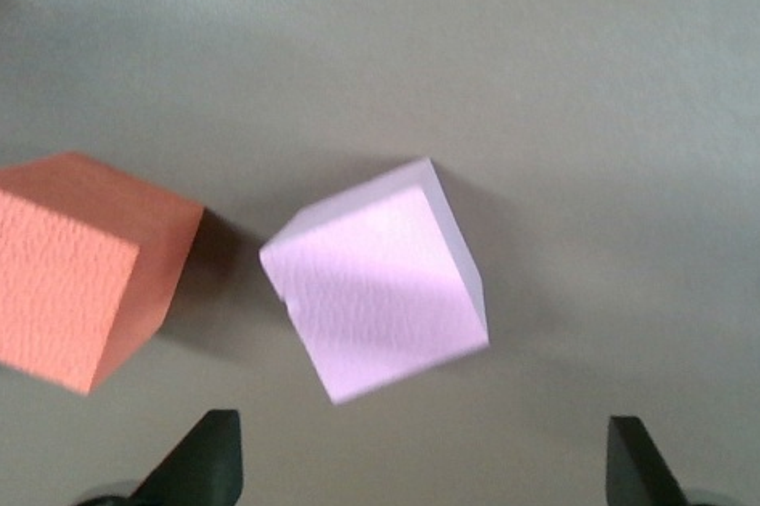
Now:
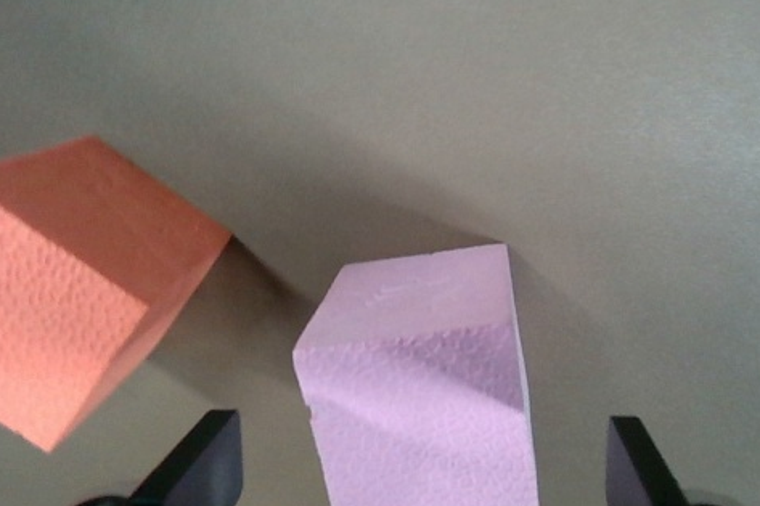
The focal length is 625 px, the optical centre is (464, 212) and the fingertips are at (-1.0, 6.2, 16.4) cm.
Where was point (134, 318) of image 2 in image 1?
[130, 259]
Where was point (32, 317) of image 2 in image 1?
[51, 279]
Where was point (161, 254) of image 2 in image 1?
[145, 219]
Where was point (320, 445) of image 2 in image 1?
[302, 332]
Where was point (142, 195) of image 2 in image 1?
[122, 184]
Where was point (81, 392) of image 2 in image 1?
[102, 334]
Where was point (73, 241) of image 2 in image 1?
[70, 210]
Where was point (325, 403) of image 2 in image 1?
[294, 287]
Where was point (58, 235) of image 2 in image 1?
[58, 207]
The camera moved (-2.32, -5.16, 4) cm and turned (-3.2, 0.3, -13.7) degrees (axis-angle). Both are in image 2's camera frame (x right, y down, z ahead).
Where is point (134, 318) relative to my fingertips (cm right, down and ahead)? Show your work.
Match in image 1: (130, 259)
Lens distortion: small
With the camera's turn undone = (130, 259) rotated by (3.2, -0.3, 13.7) degrees = (128, 143)
Disparity in y = 143 − 318 = -175 px
Pixels from centre = 143 − 212 = -69 px
Depth = (focal length × move down − pixels from centre × move ahead) ÷ disparity = (625 × (-5.16) − (-69) × 4) ÷ (-175) = (-3225 − (-276)) ÷ (-175) = -2949 ÷ (-175) = 16.9 cm
Right of the camera = (x − centre x) × depth ÷ focal length = (134 − 464) × 16.9 ÷ 625 = -8.9 cm
Down from the camera = (y − centre y) × depth ÷ focal length = (318 − 212) × 16.9 ÷ 625 = 2.9 cm
Offset = (right, down, depth) − fingertips = (-8.9, 2.9, 16.9) − (-1.0, 6.2, 16.4) = (-7.9, -3.3, 0.5) cm
Would the fingertips close on that exact spot? no
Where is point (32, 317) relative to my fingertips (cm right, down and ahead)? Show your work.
Match in image 1: (51, 279)
Lens distortion: small
With the camera's turn undone = (51, 279) rotated by (3.2, -0.3, 13.7) degrees = (46, 144)
Disparity in y = 144 − 317 = -173 px
Pixels from centre = 144 − 212 = -68 px
Depth = (focal length × move down − pixels from centre × move ahead) ÷ disparity = (625 × (-5.16) − (-68) × 4) ÷ (-173) = (-3225 − (-272)) ÷ (-173) = -2953 ÷ (-173) = 17.1 cm
Right of the camera ≈ -12.0 cm
Down from the camera ≈ 2.9 cm
Offset = (right, down, depth) − fingertips = (-12.0, 2.9, 17.1) − (-1.0, 6.2, 16.4) = (-11.0, -3.3, 0.7) cm
Would the fingertips close on that exact spot? no
